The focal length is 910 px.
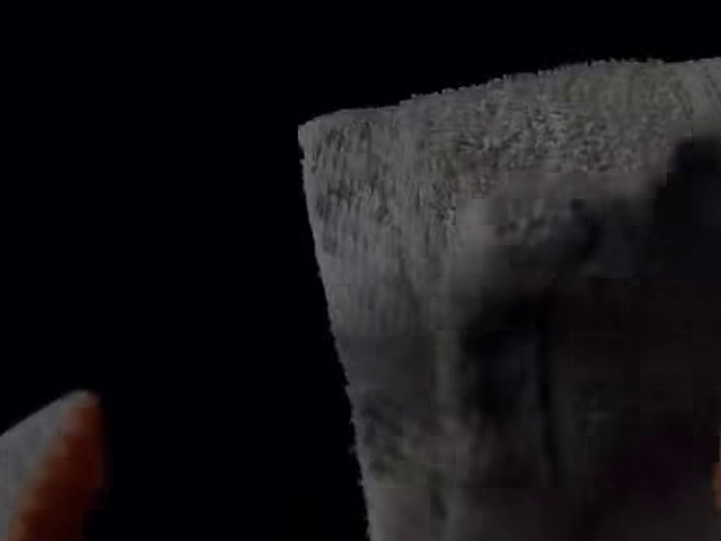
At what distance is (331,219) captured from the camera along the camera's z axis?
0.135m

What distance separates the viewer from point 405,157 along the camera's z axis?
13.6 cm

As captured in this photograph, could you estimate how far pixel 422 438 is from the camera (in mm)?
139

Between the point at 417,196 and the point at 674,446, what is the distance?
0.059m

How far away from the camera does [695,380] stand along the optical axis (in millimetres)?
139

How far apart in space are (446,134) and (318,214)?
0.075 feet

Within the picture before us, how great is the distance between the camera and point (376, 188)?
0.135 meters

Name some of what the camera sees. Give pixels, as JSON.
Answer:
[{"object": "towel", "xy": [509, 517]}]

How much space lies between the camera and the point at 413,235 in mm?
132

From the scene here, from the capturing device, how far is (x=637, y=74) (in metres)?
0.141

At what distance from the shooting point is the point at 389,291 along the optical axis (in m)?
0.133

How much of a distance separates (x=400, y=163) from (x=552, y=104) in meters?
0.026

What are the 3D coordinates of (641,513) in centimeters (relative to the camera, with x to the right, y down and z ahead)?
(4.6, 4.1, 14.0)

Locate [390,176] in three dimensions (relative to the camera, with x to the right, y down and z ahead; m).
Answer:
(0.004, -0.014, 0.135)
